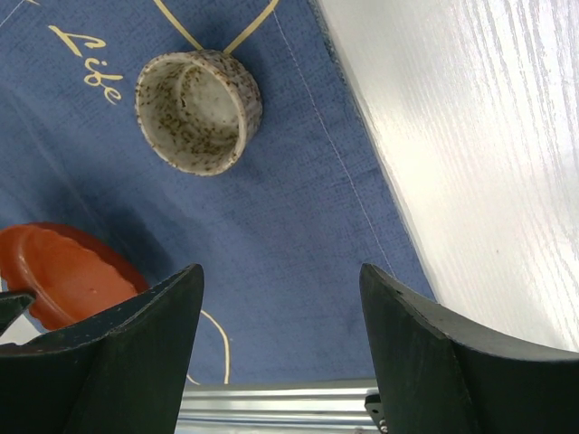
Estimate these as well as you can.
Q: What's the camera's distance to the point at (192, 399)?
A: Depth: 0.50 meters.
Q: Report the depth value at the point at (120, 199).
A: I'd estimate 0.31 meters.
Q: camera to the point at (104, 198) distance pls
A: Close to 0.32 meters.
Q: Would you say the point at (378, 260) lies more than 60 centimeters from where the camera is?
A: no
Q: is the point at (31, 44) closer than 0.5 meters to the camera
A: yes
